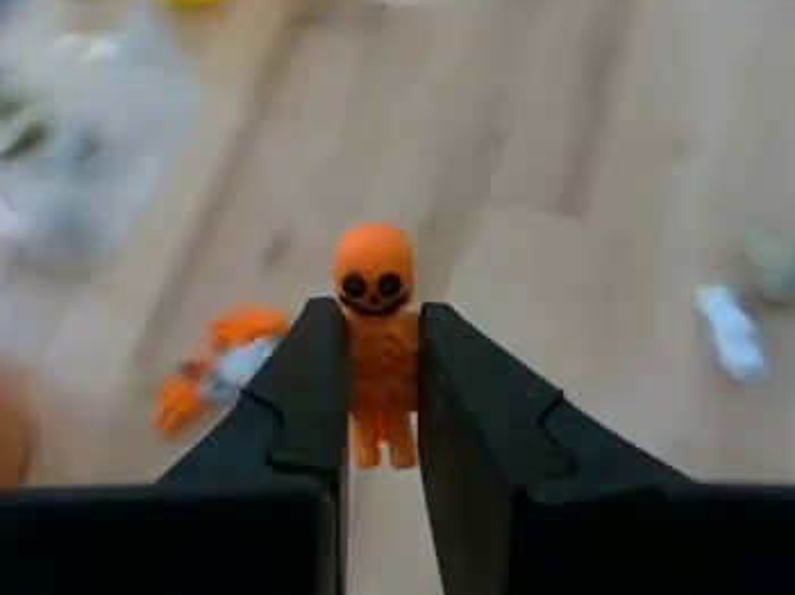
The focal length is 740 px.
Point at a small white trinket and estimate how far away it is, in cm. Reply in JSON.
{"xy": [730, 325], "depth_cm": 26.3}
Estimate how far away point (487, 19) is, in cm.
37.8
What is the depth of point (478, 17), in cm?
38.0
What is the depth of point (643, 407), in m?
0.267
